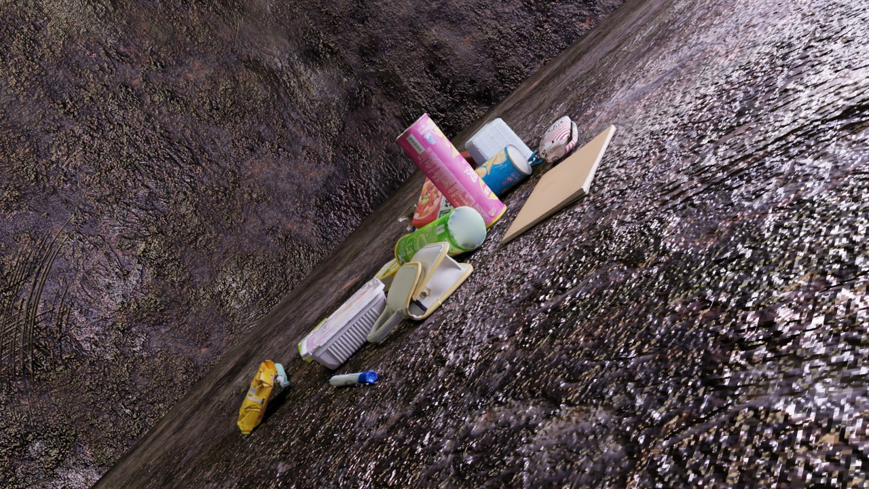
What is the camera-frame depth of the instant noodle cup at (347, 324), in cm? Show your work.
Edge pixels: (302, 358), (384, 285)
Physical size across the line of sight ≈ 18.3 cm
Size in the image = √((384 − 302)² + (358 − 285)²) = 110 px
Focal length ≈ 620 px
Depth = focal length × physical size ÷ size in the image = 620 × 18.3 ÷ 110 = 103.1 cm
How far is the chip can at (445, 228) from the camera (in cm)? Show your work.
Edge pixels: (394, 248), (485, 224)
Physical size across the line of sight ≈ 15.8 cm
Size in the image = √((485 − 394)² + (248 − 224)²) = 94 px
Depth = focal length × physical size ÷ size in the image = 620 × 15.8 ÷ 94 = 104.2 cm
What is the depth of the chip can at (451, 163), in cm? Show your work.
Edge pixels: (409, 126), (493, 224)
Physical size across the line of sight ≈ 21.7 cm
Size in the image = √((493 − 409)² + (224 − 126)²) = 129 px
Depth = focal length × physical size ÷ size in the image = 620 × 21.7 ÷ 129 = 104.3 cm
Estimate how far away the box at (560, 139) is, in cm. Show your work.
Edge pixels: (574, 122), (542, 157)
Physical size across the line of sight ≈ 8.3 cm
Size in the image = √((574 − 542)² + (157 − 122)²) = 47 px
Depth = focal length × physical size ÷ size in the image = 620 × 8.3 ÷ 47 = 109.5 cm
